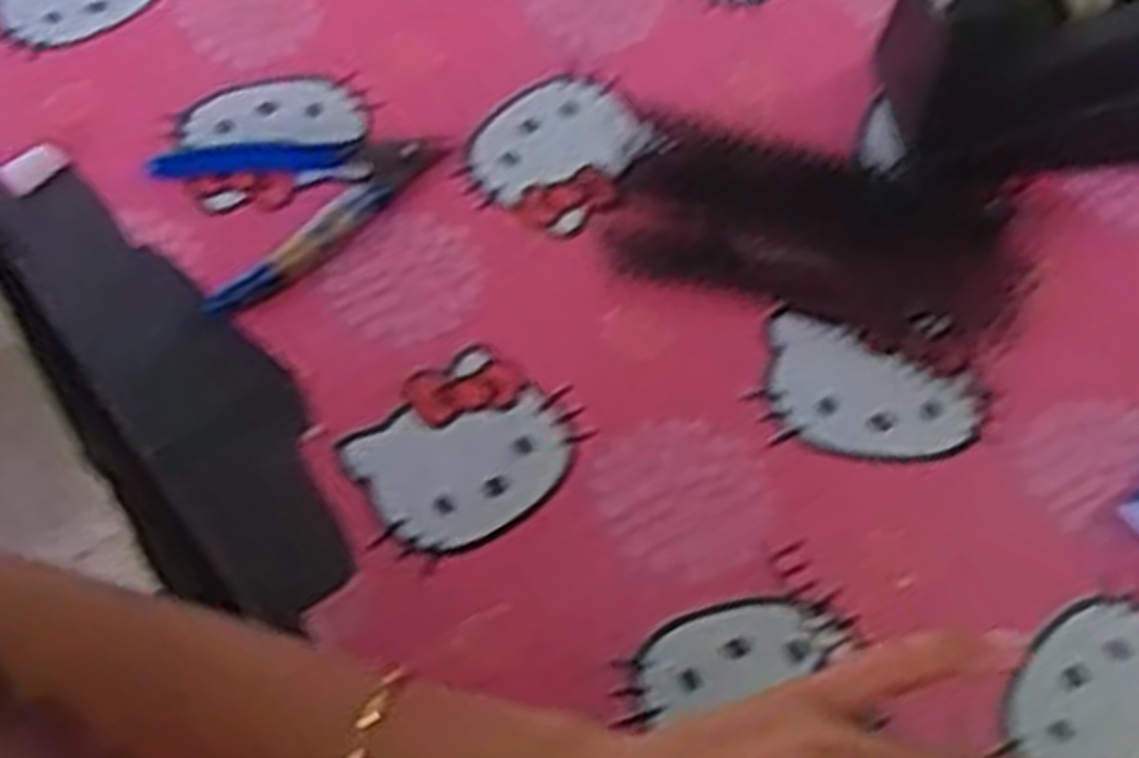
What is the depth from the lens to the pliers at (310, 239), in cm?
62.5
